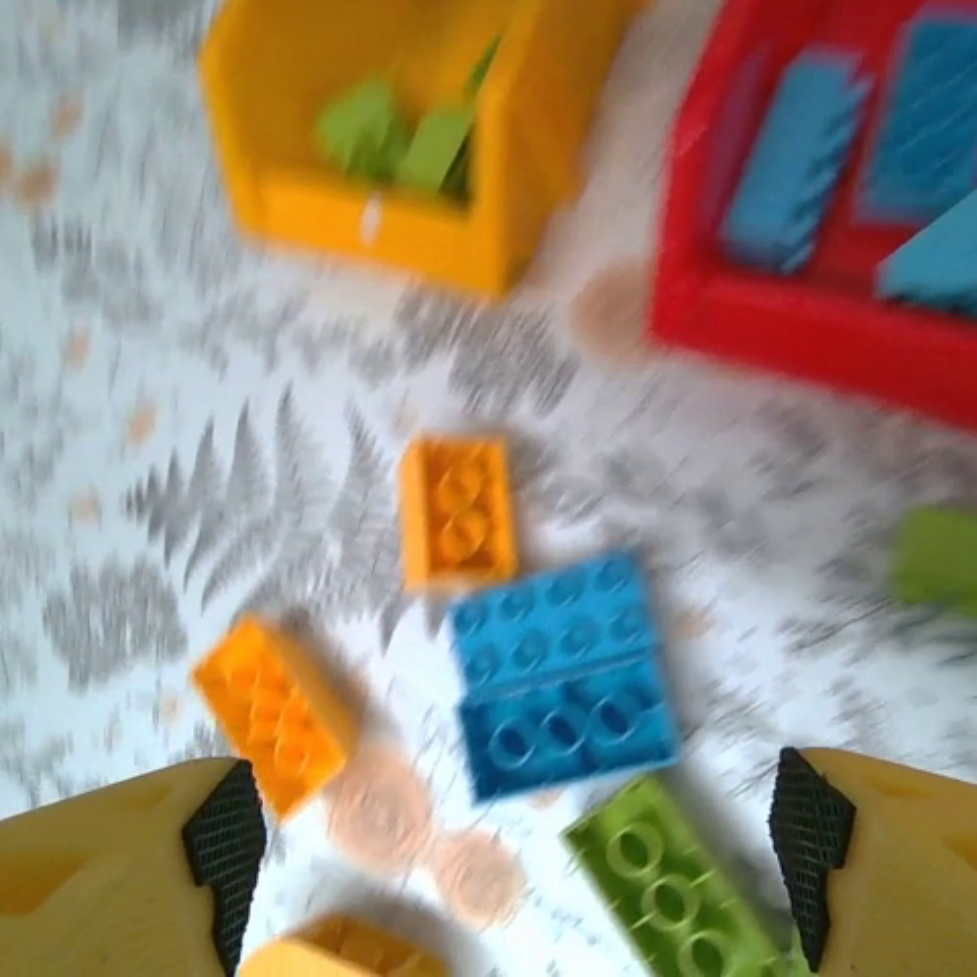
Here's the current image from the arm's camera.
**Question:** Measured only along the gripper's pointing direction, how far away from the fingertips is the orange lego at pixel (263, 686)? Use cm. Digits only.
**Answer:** 14.9

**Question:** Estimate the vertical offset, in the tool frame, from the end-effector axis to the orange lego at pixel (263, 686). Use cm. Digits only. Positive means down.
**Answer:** 10.6

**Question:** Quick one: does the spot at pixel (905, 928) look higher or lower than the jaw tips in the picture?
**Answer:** lower

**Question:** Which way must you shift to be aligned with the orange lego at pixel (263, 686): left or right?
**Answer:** left

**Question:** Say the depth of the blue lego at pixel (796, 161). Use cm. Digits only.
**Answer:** 24.2

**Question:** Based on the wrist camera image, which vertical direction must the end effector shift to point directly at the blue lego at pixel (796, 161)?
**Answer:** up

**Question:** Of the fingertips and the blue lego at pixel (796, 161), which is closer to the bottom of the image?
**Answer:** the fingertips

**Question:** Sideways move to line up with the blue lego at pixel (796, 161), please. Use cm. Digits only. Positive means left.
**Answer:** -8.9

